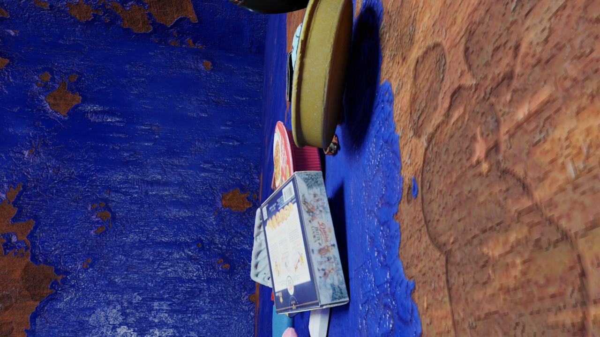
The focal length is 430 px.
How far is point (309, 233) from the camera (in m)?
0.619
